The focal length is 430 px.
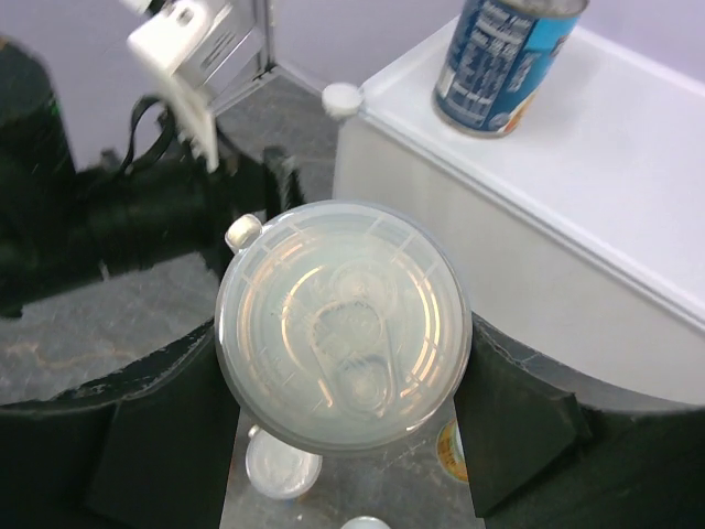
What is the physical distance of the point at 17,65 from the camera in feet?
0.478

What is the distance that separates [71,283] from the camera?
0.678ft

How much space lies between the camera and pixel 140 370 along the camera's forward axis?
8.7 cm

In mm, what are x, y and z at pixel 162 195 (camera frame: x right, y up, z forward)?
(-96, 36, 217)

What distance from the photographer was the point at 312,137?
792 millimetres

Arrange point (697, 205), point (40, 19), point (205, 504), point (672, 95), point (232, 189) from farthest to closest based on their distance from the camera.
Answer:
point (40, 19) > point (672, 95) > point (697, 205) > point (232, 189) > point (205, 504)

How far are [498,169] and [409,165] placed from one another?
0.075 metres

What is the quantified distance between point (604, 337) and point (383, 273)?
330 mm

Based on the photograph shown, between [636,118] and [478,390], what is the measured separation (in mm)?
435

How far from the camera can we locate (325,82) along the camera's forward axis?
85.8 cm

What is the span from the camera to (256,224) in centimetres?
11.4

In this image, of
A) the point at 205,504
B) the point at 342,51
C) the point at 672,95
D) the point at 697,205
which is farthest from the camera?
the point at 342,51

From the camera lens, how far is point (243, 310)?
0.110 m

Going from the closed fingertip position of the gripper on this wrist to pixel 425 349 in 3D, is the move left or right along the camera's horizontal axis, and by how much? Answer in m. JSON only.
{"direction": "right", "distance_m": 0.020}

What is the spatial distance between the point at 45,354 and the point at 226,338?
1.850 feet

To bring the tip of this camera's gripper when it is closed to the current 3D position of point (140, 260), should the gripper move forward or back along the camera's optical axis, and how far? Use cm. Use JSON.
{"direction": "forward", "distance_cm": 7.3}

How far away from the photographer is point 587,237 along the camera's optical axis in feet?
1.070

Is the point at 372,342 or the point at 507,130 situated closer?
the point at 372,342

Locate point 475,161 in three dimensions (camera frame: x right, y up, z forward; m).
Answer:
(0.103, 0.088, 0.361)

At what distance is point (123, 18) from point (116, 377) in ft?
2.415

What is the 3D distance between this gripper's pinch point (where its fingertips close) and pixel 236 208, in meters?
0.112

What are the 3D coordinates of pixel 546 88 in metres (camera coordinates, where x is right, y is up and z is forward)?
(0.195, 0.178, 0.428)

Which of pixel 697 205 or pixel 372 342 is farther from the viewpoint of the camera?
pixel 697 205

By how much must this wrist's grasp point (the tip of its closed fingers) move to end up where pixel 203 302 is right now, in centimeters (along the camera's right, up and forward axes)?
(-20.5, -3.4, 44.7)

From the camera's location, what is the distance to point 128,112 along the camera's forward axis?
2.385 feet

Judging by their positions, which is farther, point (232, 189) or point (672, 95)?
point (672, 95)
